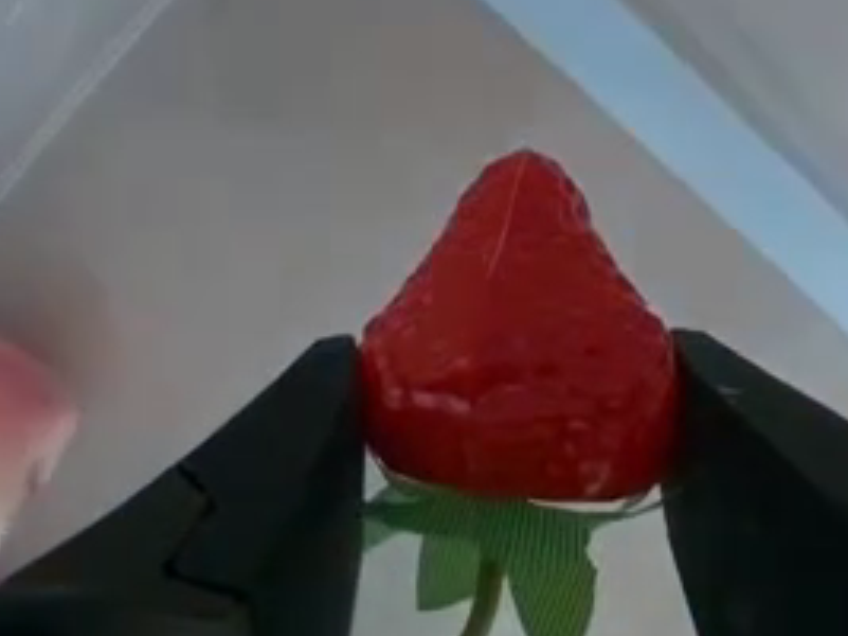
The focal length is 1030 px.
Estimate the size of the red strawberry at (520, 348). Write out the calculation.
Real span ≈ 3.5 cm
Edges: (520, 151), (520, 497)
Span in the image = 497 - 151 = 346 px
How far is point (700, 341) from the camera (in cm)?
10.0
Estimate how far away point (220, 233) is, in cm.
14.8
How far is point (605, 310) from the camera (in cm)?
9.5
